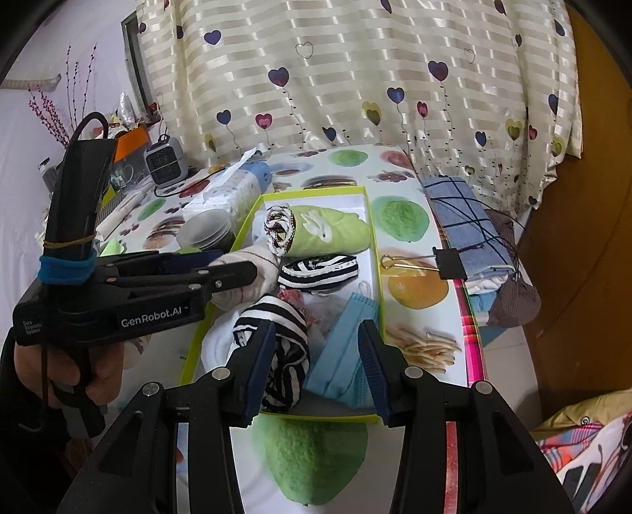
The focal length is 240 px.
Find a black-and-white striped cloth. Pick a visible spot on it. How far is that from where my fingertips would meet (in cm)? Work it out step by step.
Where the fingertips would meet: at (316, 332), depth: about 12.9 cm
Black-and-white striped cloth: at (315, 273), depth: about 20.5 cm
Ahead = object depth - fingertip depth = 20.5 - 12.9 = 7.6 cm
Right of the fingertips: about -0.1 cm
Down from the fingertips: about -2.9 cm
Distance = sqrt(ahead^2 + right^2 + down^2) = sqrt(7.6^2 + (-0.1)^2 + (-2.9)^2) = 8.1 cm
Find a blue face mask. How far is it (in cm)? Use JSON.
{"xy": [336, 377], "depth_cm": 14.3}
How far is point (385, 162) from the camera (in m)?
0.43
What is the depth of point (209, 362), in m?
0.15
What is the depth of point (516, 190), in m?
0.62
